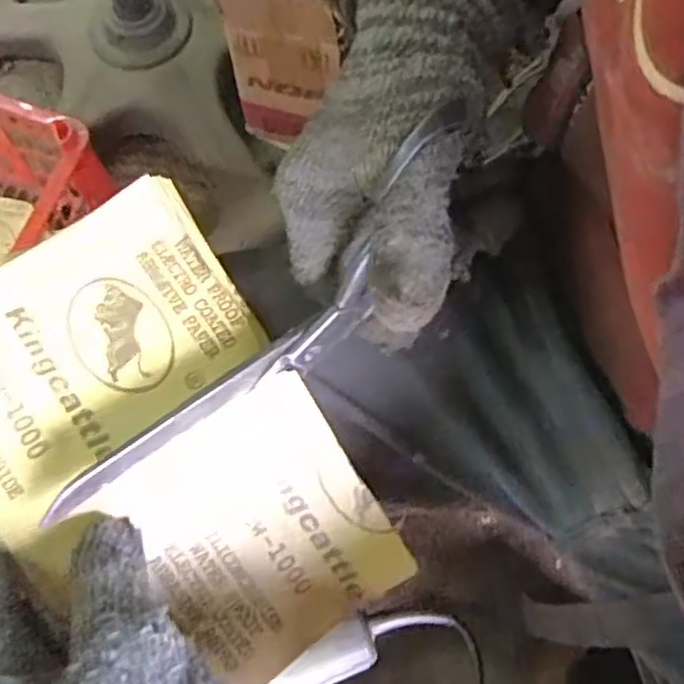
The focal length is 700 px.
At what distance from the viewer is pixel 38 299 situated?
0.317 meters

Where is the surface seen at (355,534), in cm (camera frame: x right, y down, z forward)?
(0.6, 8.9, 31.9)

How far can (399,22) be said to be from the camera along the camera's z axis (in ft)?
0.905

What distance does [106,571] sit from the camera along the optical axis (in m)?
0.256

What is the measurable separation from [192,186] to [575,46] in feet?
1.547

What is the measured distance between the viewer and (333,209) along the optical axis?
30.0cm

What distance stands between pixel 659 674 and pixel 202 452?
0.808 ft

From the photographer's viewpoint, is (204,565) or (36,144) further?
(36,144)

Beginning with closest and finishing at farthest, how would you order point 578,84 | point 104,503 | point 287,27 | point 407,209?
point 407,209, point 104,503, point 578,84, point 287,27

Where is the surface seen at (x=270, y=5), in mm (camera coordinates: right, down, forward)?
(-55, -251, 537)

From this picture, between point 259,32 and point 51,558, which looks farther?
point 259,32

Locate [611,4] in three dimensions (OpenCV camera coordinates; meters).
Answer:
(0.084, -0.105, 0.230)

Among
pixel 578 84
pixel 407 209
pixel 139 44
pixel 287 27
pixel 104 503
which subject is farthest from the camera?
pixel 139 44

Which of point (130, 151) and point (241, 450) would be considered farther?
point (130, 151)

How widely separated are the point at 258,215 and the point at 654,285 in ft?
1.582

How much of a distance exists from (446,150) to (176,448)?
0.165 metres

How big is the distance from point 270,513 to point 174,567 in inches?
1.89

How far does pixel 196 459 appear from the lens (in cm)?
30.4

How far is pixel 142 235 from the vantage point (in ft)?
1.085

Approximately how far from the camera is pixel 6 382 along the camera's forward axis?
0.301m

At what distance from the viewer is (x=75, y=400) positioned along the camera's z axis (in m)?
0.301

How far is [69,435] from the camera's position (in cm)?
29.6

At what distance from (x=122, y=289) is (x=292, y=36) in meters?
0.329
